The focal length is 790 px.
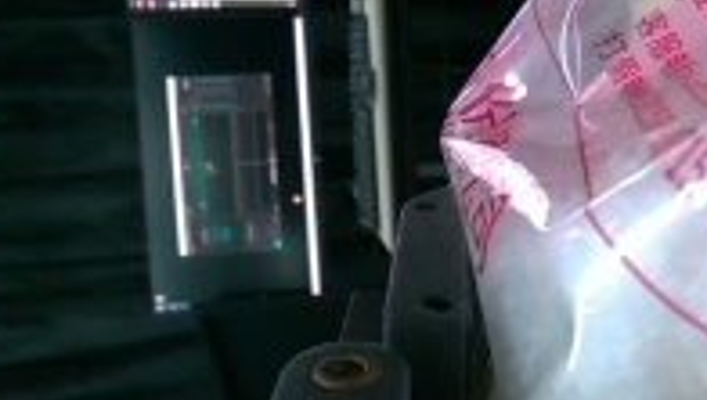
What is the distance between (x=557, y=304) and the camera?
2.90 inches

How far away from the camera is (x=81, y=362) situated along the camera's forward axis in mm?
2227

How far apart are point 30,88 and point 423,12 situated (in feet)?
3.421

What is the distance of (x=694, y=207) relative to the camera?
61 mm

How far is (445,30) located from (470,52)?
0.079 m

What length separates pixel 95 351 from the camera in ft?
7.295

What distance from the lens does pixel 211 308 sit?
186.6 cm

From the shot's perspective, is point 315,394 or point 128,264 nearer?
point 315,394

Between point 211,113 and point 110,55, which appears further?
point 110,55

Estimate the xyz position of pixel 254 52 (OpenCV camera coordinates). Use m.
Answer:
(-0.209, -0.325, 1.827)

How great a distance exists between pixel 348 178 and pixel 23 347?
3.435ft

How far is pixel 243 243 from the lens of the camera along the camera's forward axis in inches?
72.60

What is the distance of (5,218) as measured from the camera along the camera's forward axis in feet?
7.275

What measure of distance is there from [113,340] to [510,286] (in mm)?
2265

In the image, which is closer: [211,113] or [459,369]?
[459,369]

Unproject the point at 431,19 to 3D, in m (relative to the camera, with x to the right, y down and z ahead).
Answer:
(0.192, -0.427, 1.893)

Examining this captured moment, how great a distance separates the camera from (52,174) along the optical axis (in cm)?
220.5

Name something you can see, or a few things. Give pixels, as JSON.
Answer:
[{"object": "film", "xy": [658, 365]}]
